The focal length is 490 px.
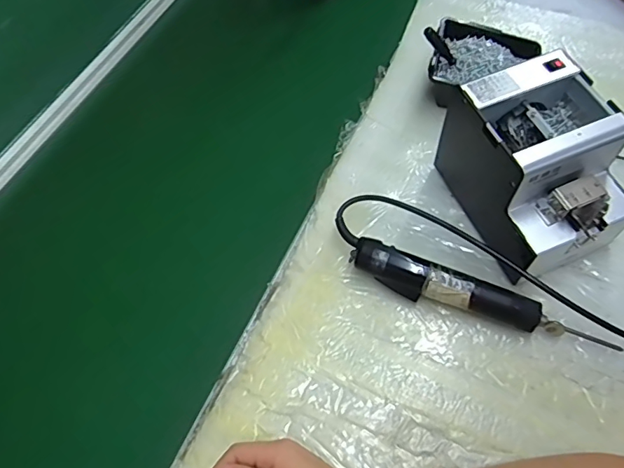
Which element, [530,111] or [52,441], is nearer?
[530,111]

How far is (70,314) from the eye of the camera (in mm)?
752

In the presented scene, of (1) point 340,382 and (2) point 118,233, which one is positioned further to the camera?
(2) point 118,233

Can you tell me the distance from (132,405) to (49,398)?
11.5cm

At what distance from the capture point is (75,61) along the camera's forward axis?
801 mm

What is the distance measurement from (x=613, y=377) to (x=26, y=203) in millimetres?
771

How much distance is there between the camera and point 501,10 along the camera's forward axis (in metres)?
0.77

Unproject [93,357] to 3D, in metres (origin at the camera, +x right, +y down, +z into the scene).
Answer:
(-0.334, 0.189, 0.760)

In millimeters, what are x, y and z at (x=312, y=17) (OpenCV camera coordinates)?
(2, -384, 866)

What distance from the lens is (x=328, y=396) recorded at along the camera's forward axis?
1.601 feet

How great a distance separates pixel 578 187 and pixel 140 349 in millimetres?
666

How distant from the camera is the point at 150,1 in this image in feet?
2.83

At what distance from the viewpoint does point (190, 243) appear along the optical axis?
81.2 cm

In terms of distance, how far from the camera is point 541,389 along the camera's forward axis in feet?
1.54

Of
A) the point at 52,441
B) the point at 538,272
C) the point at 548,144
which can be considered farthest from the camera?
the point at 52,441

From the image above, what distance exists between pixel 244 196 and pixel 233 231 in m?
0.06

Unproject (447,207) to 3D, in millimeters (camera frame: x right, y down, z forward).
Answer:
(167, -33, 593)

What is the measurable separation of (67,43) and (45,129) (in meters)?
0.20

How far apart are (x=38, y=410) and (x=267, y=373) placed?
41.4cm

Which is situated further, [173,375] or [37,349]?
[173,375]

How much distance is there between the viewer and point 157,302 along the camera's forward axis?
0.81 metres

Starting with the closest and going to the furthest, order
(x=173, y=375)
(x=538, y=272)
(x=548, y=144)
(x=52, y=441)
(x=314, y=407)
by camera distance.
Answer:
(x=548, y=144) < (x=314, y=407) < (x=538, y=272) < (x=52, y=441) < (x=173, y=375)

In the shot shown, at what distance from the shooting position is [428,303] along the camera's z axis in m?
0.52
